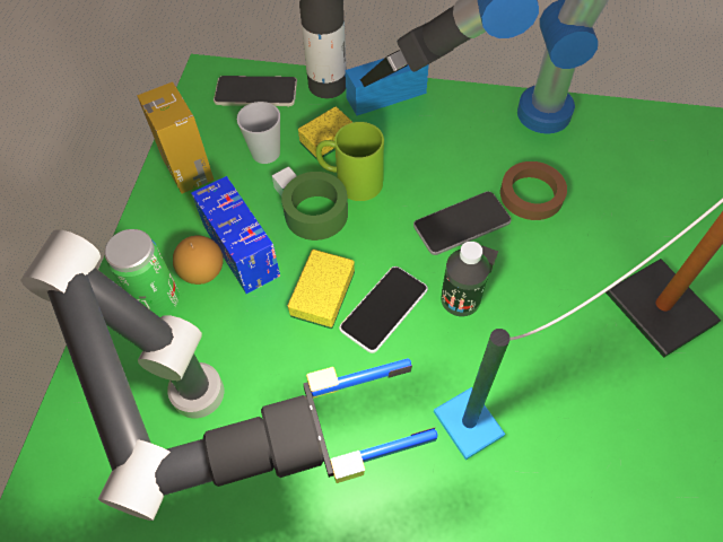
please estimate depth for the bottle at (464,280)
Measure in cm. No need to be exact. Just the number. 96
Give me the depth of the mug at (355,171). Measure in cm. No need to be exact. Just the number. 110
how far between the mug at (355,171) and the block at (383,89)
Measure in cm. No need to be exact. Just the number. 23
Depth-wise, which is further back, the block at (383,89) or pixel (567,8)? block at (383,89)
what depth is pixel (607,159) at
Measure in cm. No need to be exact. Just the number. 120
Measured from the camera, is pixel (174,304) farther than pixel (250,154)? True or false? False.
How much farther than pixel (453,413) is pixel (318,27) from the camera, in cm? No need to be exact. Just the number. 21
